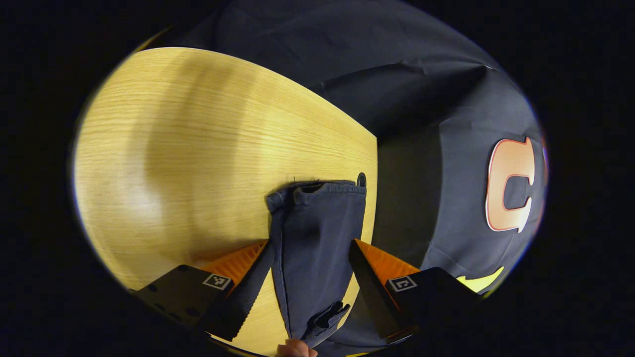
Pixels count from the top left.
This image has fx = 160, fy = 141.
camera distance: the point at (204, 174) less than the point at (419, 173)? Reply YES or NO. YES
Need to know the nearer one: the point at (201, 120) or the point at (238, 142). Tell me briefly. The point at (201, 120), by the look of it.
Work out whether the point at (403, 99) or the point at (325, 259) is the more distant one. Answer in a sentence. I'd go with the point at (403, 99).
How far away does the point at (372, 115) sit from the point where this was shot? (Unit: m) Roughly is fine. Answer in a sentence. I'd estimate 0.44 metres.
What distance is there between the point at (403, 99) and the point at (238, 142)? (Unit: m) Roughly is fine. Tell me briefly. roughly 0.46 metres
